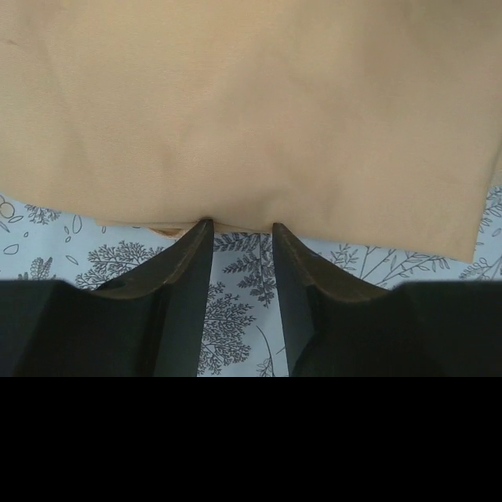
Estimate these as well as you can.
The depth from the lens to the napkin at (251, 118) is 14 cm.
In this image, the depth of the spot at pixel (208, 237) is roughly 13 cm.
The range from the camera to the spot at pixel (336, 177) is 15 cm.
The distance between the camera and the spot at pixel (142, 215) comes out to 15 cm.
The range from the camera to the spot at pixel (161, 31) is 14 cm.
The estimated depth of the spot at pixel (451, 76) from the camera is 14 cm.
